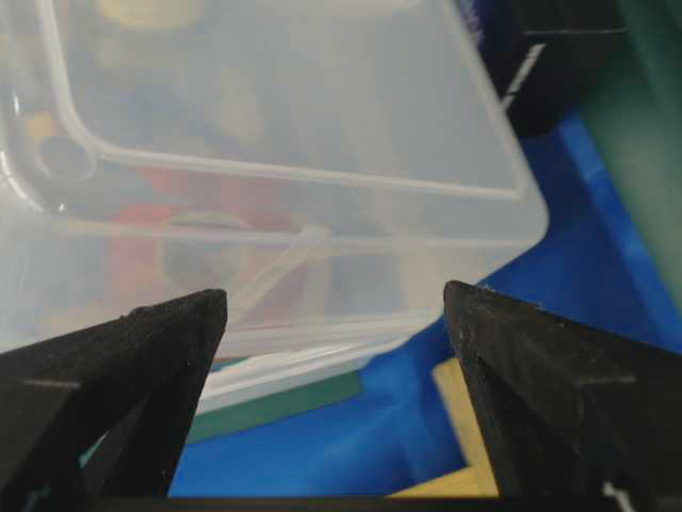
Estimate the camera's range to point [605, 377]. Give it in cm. 8.8 cm
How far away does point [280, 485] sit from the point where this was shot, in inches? 13.0 in
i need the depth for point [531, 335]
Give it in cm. 10.7 cm
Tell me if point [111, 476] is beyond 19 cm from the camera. nope
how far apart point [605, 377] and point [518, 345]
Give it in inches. 0.8 in
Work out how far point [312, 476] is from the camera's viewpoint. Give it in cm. 33.3 cm
